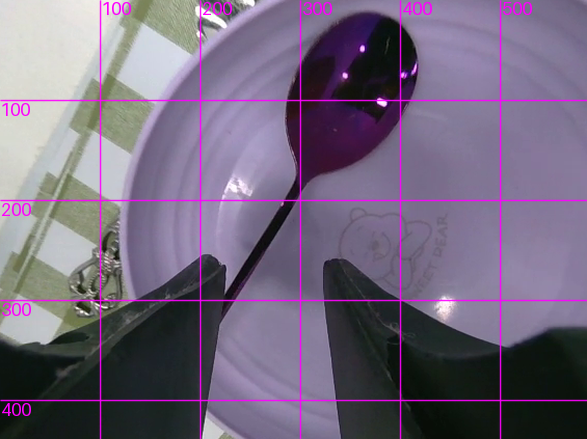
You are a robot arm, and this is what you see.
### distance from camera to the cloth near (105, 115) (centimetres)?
Somewhere near 16.4 cm.

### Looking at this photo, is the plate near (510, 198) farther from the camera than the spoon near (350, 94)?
yes

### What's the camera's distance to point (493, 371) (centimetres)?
The camera is 4.2 cm from point (493, 371).

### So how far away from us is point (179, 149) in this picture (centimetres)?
It's roughly 14.7 cm from the lens.

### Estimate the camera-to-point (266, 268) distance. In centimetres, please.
Maybe 17.4 cm.

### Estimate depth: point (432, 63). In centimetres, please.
Close to 13.9 cm.

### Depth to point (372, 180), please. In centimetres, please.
I'd estimate 15.8 cm.

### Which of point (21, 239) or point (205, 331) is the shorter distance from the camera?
That's point (205, 331).

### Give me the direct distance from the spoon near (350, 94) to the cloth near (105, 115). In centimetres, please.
10.1 cm

